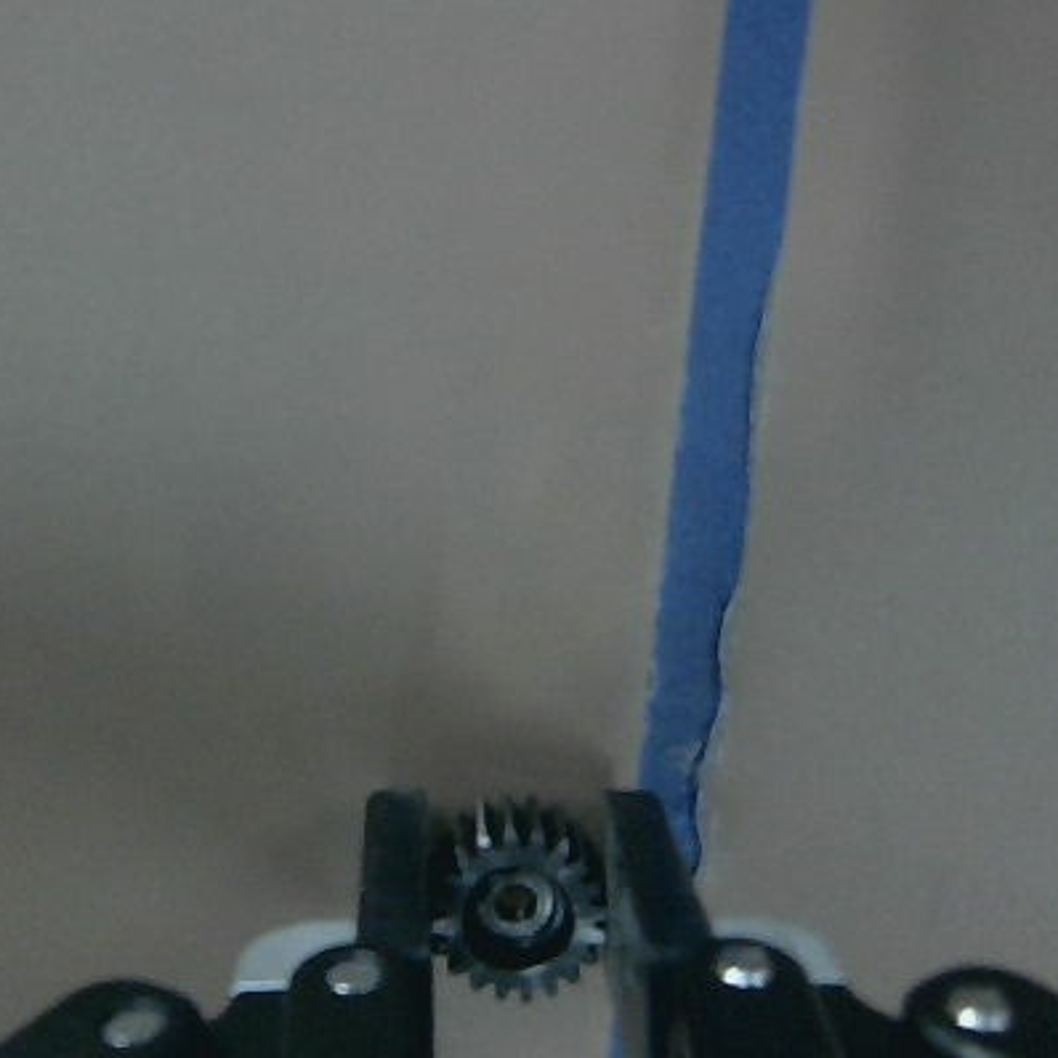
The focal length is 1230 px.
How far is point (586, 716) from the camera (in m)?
0.157
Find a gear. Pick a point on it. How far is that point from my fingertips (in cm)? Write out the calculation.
Where the fingertips would meet: at (512, 867), depth ≈ 16.0 cm
Gear: at (519, 926), depth ≈ 14.9 cm
Forward = object depth - fingertip depth = 14.9 - 16.0 = -1.1 cm
Right of the fingertips ≈ 0.0 cm
Down from the fingertips ≈ 0.3 cm
Distance = sqrt(forward^2 + right^2 + down^2) = sqrt((-1.1)^2 + 0.0^2 + 0.3^2) = 1.1 cm
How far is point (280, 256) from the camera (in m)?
0.149
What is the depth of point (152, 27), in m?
0.146
